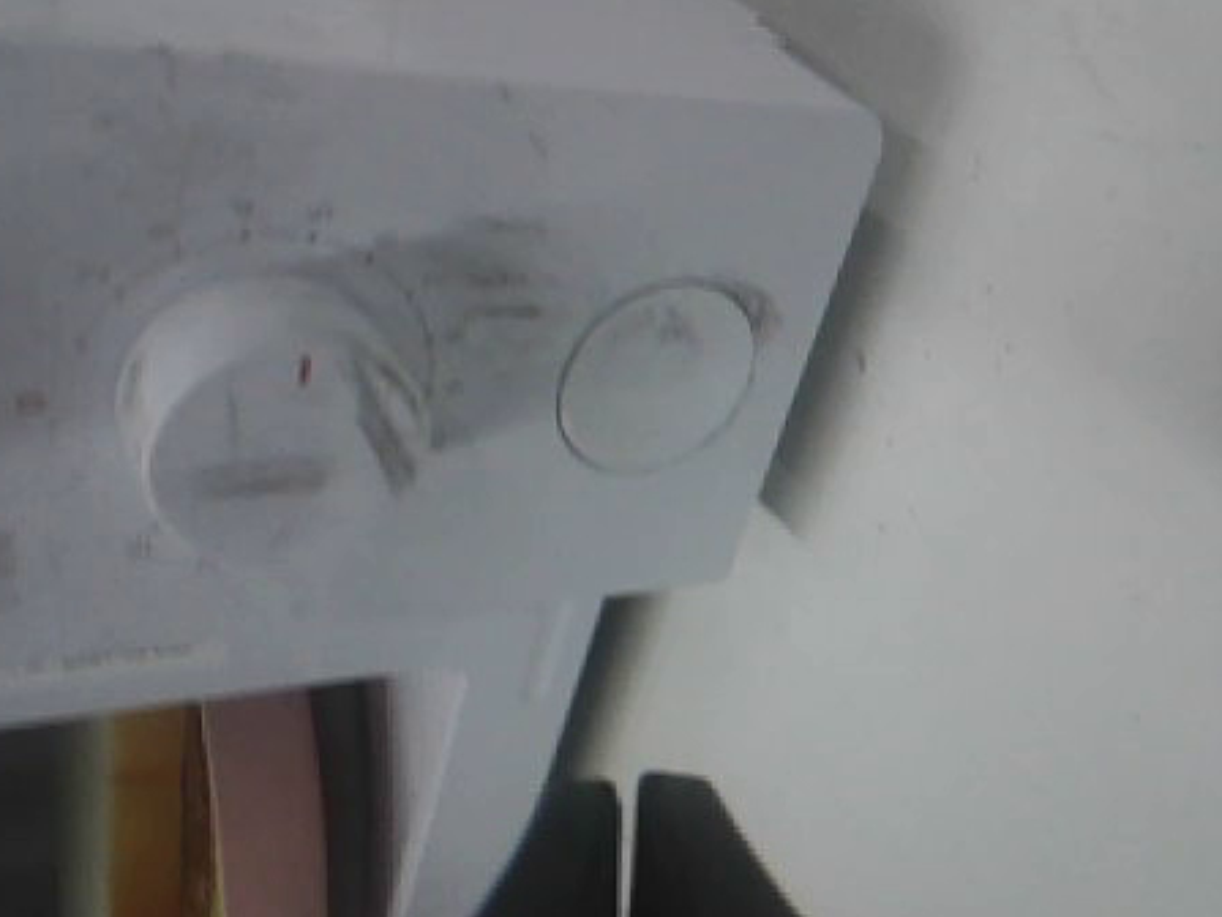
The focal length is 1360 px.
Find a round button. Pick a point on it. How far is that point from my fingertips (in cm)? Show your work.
Where the fingertips would meet: pixel (618, 879), depth ≈ 12.0 cm
Round button: pixel (656, 380), depth ≈ 21.4 cm
Ahead = object depth − fingertip depth = 21.4 − 12.0 = 9.4 cm
Right of the fingertips ≈ 0.6 cm
Down from the fingertips ≈ -5.4 cm
Straight-line distance = √(ahead² + right² + down²) = √(9.4² + 0.6² + (-5.4)²) = 10.9 cm
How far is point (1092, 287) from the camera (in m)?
0.198
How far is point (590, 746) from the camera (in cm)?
34.0
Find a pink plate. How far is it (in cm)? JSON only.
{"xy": [268, 811], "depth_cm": 32.2}
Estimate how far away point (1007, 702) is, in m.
0.219
